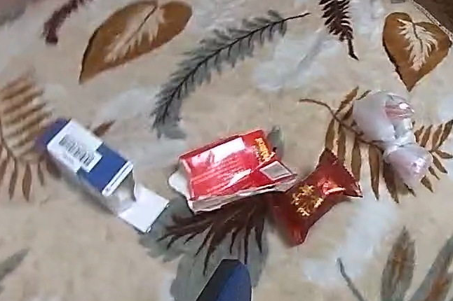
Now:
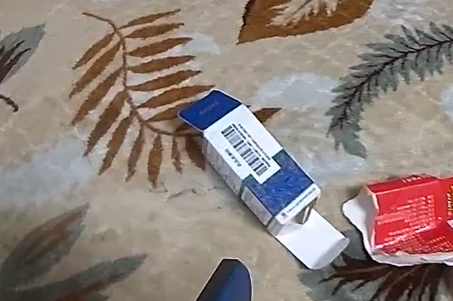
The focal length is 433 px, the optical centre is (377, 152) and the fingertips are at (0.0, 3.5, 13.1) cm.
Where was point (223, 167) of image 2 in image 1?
[67, 170]
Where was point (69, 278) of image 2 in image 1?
out of view
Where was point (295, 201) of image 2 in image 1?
[115, 177]
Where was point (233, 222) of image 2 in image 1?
[86, 211]
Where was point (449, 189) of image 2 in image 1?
[253, 142]
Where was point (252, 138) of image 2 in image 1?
[80, 142]
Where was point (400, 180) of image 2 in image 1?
[207, 145]
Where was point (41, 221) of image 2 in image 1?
out of view
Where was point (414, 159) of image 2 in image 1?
[228, 129]
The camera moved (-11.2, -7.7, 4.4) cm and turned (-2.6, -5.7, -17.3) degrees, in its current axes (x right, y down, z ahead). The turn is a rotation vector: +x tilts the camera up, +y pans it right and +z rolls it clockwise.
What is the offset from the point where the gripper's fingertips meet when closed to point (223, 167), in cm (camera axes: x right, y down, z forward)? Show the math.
Match in image 1: (67, 170)
Lens distortion: too large to triangulate
Depth by eye ≈ 25.4 cm
Right of the camera ≈ -9.5 cm
Down from the camera ≈ 0.9 cm
From the fingertips = (right, down, depth) − fingertips = (-9.5, 0.9, 25.4) − (0.0, 3.5, 13.1) = (-9.5, -2.6, 12.3) cm
Between the fingers? no
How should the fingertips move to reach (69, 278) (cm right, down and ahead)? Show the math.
Match in image 1: out of view, so can't triangulate
Depth by eye ≈ 19.5 cm
Right of the camera ≈ -17.8 cm
Down from the camera ≈ 7.3 cm
From the fingertips = (right, down, depth) − fingertips = (-17.8, 7.3, 19.5) − (0.0, 3.5, 13.1) = (-17.8, 3.8, 6.4) cm
Between the fingers? no
